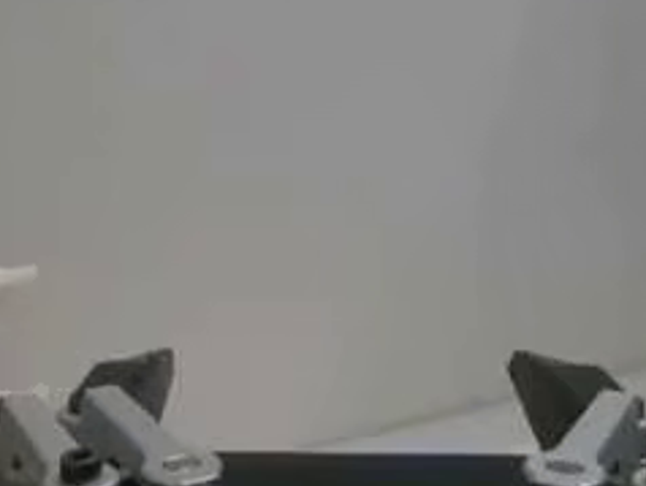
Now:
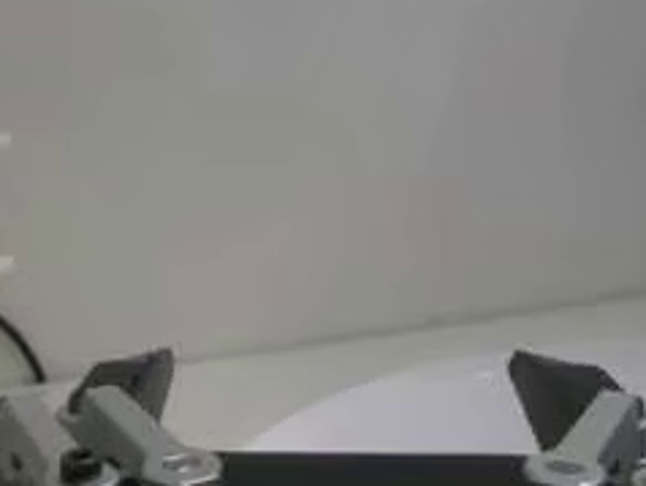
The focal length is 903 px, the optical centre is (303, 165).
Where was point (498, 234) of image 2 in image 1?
[531, 307]
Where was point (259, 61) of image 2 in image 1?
[275, 155]
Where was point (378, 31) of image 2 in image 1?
[390, 115]
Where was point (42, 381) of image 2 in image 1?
out of view
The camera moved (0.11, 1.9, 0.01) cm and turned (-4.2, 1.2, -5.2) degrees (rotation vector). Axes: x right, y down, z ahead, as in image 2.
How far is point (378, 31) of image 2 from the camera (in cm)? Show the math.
Match in image 1: (390, 115)
Lens distortion: small
Without the rotation = (390, 115) rotated by (4.2, -1.2, 5.2) degrees = (379, 56)
Parallax in y = 56 − 31 = 25 px
Pixels from centre = 56 − 165 = -109 px
Depth = (focal length × move down − pixels from centre × move ahead) ÷ parallax = (903 × 1.9 − (-109) × 0.01) ÷ 25 = (1715.7 − (-1.09)) ÷ 25 = 1716.79 ÷ 25 = 68.7 cm
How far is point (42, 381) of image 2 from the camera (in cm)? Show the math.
Match in image 1: out of view, so can't triangulate
Depth ≈ 70.6 cm
